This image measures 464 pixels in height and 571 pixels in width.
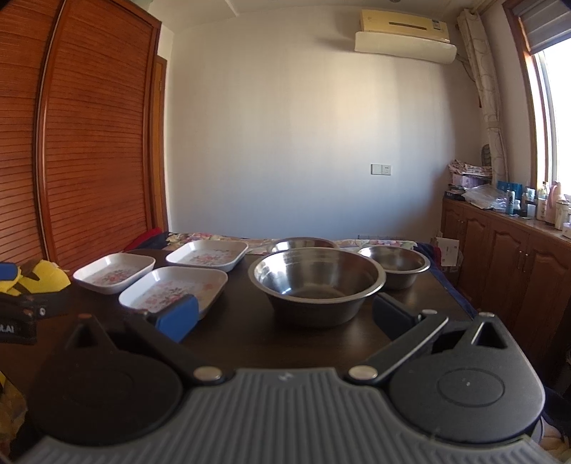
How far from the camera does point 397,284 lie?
35.4 cm

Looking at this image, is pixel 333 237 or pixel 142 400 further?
pixel 333 237

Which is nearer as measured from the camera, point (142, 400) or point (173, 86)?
point (142, 400)

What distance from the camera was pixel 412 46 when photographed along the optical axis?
1467 millimetres

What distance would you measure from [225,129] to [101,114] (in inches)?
51.45

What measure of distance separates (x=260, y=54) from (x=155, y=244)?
5.749ft

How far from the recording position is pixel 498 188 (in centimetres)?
140.6

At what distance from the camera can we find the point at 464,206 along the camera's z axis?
5.144ft

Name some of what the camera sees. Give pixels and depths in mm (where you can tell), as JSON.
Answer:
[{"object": "plates", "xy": [175, 291]}, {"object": "large bowl", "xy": [317, 281], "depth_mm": 368}]

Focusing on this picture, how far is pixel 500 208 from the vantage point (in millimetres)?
1213

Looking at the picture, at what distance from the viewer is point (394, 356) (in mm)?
63

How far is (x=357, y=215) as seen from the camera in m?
2.047

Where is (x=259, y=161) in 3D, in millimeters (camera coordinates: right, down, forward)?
(-249, -587, 2024)

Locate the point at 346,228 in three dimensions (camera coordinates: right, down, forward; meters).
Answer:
(0.459, -0.046, 2.082)

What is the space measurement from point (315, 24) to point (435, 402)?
2466 mm

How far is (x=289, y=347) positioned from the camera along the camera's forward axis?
24.1 cm

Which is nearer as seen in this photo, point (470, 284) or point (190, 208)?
point (470, 284)

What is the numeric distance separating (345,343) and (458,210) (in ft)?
6.144
